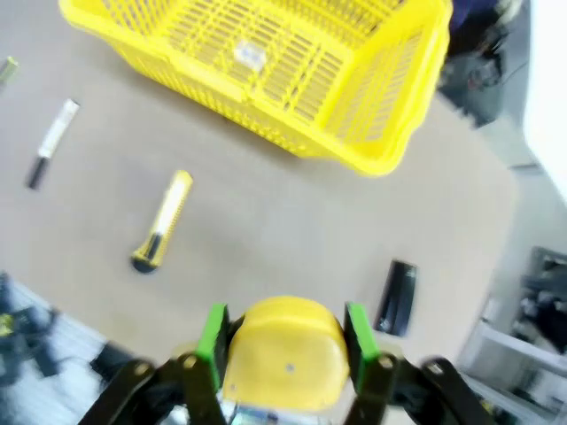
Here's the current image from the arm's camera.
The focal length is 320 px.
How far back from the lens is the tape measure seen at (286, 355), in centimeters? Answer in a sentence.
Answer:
Seen from the camera, the tape measure seen at (286, 355) lies at a depth of 11.8 cm.
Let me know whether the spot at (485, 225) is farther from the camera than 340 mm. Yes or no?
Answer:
yes
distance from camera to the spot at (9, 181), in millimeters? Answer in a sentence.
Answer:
Looking through the camera, the spot at (9, 181) is about 342 mm away.
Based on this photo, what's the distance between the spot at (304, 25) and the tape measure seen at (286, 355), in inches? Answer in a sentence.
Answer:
The tape measure seen at (286, 355) lies at a distance from the spot at (304, 25) of about 18.2 in.
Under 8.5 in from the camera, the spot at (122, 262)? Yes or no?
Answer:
no
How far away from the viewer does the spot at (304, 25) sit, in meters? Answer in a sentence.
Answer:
Relative to the camera, the spot at (304, 25) sits at a depth of 0.423 m.
